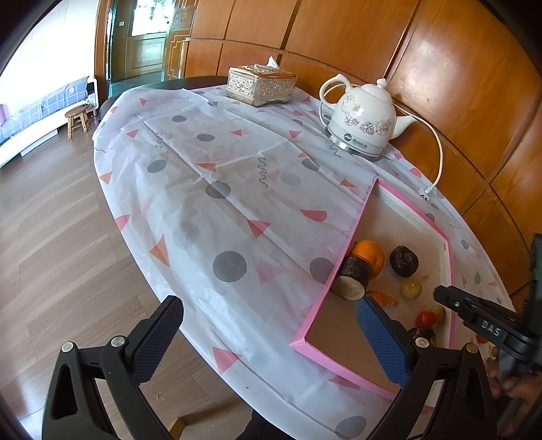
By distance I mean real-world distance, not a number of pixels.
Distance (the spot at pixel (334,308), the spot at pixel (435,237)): 27.2 cm
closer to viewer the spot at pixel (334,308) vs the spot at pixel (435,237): the spot at pixel (334,308)
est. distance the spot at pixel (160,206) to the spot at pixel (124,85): 356.0 cm
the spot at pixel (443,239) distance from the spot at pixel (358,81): 48.2 cm
